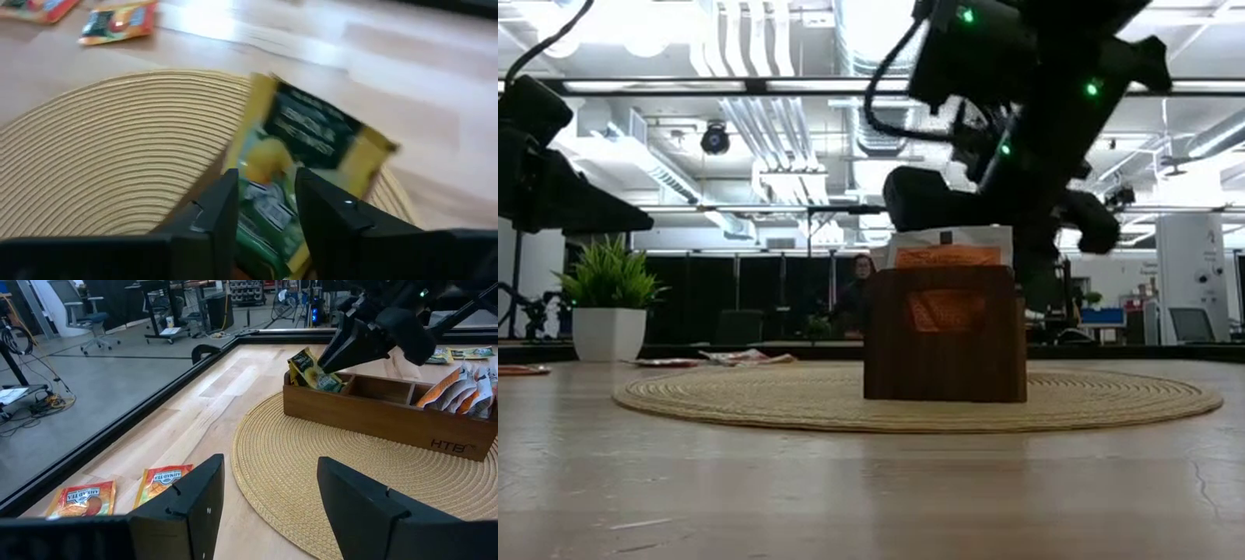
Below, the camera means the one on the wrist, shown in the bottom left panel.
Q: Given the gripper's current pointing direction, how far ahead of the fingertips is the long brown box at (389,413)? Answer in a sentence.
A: Depth-wise, along the approach, the long brown box at (389,413) lies in front of the fingers by 18.6 cm.
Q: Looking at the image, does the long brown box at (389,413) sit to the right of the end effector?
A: Yes.
